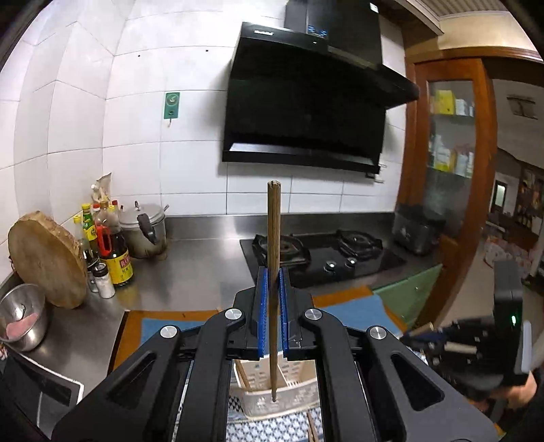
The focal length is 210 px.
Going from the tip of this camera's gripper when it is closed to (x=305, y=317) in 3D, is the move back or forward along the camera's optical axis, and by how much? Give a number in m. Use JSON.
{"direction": "back", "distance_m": 0.053}

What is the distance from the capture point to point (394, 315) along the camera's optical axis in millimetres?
526

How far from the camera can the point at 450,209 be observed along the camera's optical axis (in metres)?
0.975

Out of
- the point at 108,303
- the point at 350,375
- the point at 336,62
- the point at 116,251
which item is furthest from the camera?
the point at 336,62

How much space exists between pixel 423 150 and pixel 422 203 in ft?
1.206

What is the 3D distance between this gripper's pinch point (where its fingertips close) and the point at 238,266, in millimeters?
705

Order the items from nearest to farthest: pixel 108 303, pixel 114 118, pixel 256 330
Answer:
pixel 256 330 < pixel 108 303 < pixel 114 118

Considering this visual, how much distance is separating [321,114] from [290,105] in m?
0.161

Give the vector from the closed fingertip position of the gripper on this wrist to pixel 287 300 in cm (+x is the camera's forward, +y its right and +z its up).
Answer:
(-3.9, 0.6, -0.2)

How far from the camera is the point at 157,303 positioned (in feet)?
1.758

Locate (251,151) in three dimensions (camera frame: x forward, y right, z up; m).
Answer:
(0.906, -0.103, 0.307)

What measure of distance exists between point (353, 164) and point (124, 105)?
1227 mm

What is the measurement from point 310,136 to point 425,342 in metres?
0.947

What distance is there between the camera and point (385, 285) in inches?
30.21

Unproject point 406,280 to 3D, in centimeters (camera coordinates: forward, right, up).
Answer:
(81.3, 61.9, -28.5)

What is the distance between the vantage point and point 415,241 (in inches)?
37.41

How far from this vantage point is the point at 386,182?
4.146 feet

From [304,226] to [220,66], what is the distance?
0.942 m

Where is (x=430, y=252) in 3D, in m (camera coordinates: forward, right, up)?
(0.969, 0.920, -0.191)

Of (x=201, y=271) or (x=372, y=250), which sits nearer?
(x=201, y=271)

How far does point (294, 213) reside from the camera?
112.3cm

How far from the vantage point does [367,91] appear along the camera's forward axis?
2.691ft

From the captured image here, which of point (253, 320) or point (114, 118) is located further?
point (114, 118)

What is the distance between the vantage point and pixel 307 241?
1.075 m

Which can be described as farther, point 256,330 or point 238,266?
point 238,266

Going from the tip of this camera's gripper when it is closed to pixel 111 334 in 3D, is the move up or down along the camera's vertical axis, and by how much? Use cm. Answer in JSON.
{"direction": "down", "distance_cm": 27.2}

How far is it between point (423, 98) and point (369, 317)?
4.669ft
